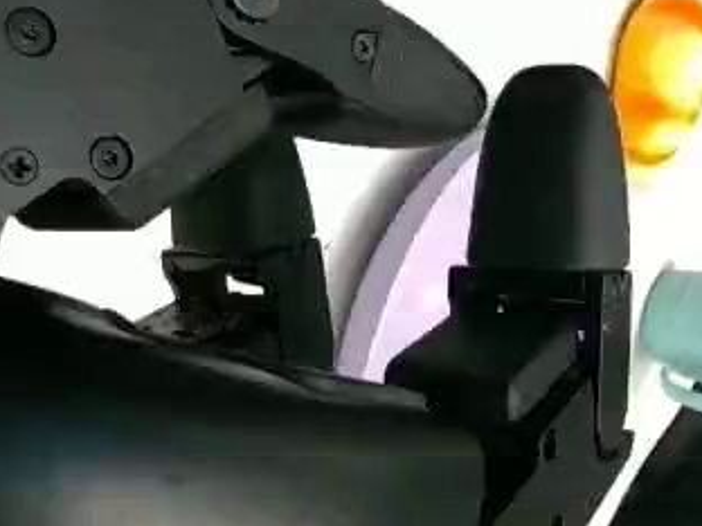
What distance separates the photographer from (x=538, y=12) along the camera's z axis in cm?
35.7

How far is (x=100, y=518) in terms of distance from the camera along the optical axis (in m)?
0.058

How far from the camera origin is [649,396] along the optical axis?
2.013 feet

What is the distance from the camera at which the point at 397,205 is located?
317 mm

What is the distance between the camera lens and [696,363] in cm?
55.2

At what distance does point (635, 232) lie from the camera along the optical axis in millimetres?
516

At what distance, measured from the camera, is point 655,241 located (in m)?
0.553

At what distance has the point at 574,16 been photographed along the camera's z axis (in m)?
0.385

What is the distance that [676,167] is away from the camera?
55.2 centimetres
